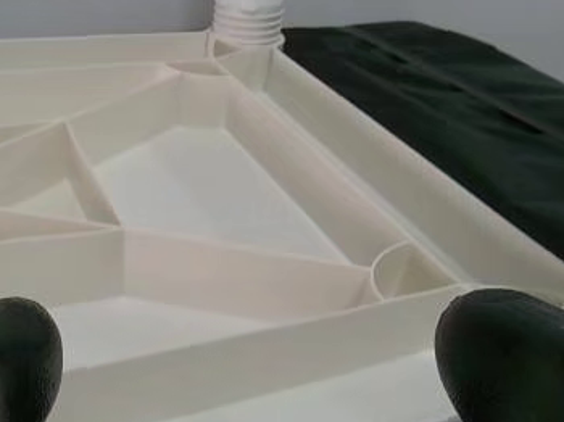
Roughly how far is the ribbed underside at (160, 181) from the point at (477, 47) in the actual scene?
[1] 4 inches
[2] 16 inches
[3] 6 inches
[4] 10 inches
2
please estimate depth for the point at (124, 285)
[1] 39 inches
[2] 20 inches
[3] 10 inches
3
Find the distance between the point at (434, 210) and the camera.
[1] 57 inches
[2] 13 inches
[3] 27 inches
[4] 6 inches
2
Let me check the distance from the point at (229, 81) to the point at (434, 210).
[1] 6 inches
[2] 12 inches
1
Farther one, the point at (342, 250) or the point at (229, 81)?
[1] the point at (229, 81)
[2] the point at (342, 250)
1
Less than 5 inches between the lens and the ribbed underside at (160, 181)?
[1] No
[2] Yes
1
What distance separates the point at (342, 250) from the point at (319, 290)? Round it.
2 inches
How far is the point at (477, 47) from where the picture was taken?
[1] 25 inches
[2] 15 inches
1
